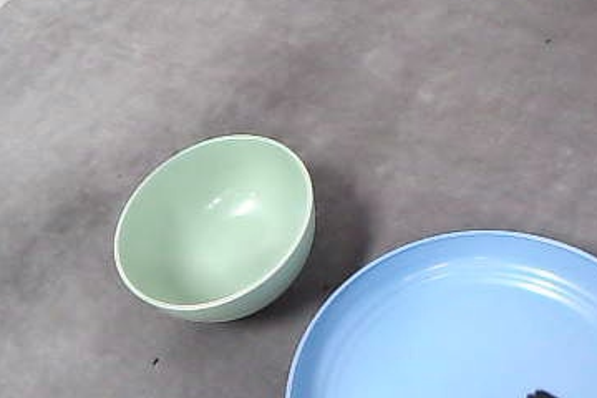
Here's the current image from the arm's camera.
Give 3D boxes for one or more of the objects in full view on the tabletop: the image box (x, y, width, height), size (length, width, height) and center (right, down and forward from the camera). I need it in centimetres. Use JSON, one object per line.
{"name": "light green bowl", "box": [114, 134, 201, 188], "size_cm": [14.5, 13.3, 5.4], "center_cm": [-4.7, 2.3, 48.9]}

